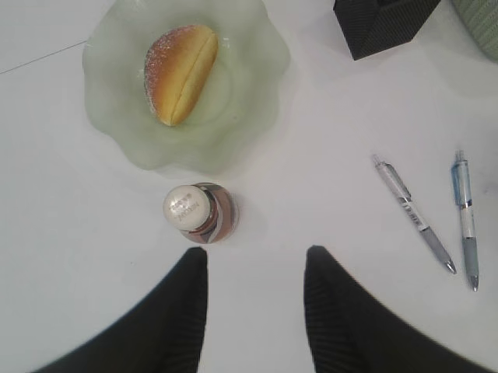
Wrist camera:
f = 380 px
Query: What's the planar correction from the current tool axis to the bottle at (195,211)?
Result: 4.1 centimetres left / 4.8 centimetres down.
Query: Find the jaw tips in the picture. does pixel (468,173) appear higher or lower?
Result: Higher.
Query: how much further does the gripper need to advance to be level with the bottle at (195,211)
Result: About 13.9 centimetres.
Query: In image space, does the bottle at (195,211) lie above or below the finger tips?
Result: Above.
